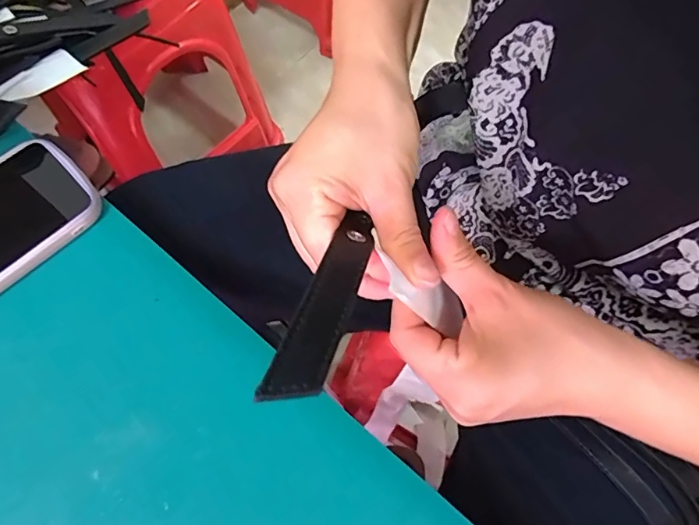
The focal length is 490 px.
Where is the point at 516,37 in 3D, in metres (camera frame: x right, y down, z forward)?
(0.074, -0.100, 0.222)

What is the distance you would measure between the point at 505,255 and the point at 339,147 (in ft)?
0.602

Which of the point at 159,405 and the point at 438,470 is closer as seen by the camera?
the point at 159,405

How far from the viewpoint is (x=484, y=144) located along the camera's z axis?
0.269 m

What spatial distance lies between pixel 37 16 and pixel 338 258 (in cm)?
37.9

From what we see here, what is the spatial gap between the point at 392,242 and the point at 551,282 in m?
0.164

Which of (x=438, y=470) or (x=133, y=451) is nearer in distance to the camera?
(x=133, y=451)

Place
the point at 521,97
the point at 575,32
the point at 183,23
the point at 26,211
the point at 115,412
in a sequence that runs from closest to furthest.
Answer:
1. the point at 575,32
2. the point at 521,97
3. the point at 115,412
4. the point at 26,211
5. the point at 183,23

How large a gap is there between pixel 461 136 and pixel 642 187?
20.7 cm

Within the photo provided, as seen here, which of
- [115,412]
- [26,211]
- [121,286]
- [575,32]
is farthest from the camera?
[26,211]

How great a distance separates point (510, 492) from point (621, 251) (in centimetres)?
31.0

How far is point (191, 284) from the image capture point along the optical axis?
300mm

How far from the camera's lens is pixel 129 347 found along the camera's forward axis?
28.2cm

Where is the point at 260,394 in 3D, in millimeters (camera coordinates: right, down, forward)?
(-27, 40, 149)

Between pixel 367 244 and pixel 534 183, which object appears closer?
pixel 367 244

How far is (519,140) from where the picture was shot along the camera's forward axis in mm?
254

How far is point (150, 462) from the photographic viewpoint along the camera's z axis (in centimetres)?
25.9

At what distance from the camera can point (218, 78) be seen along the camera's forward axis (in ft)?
4.461

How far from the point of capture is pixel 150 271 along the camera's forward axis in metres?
0.301

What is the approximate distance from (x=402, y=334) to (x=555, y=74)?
0.135 m

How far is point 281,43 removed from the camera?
1424 millimetres

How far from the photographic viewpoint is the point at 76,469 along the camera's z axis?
25.5 centimetres

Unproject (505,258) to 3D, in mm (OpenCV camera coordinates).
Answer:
(111, -3, 358)
